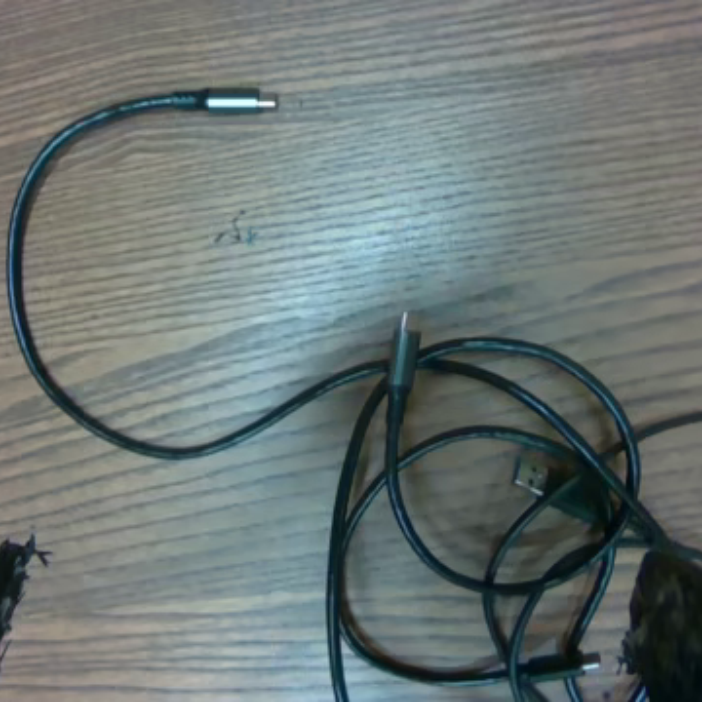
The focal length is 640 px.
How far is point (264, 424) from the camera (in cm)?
27.6
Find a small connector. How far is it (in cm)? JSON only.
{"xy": [227, 100], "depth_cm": 26.4}
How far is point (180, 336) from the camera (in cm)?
27.9
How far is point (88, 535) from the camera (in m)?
0.290
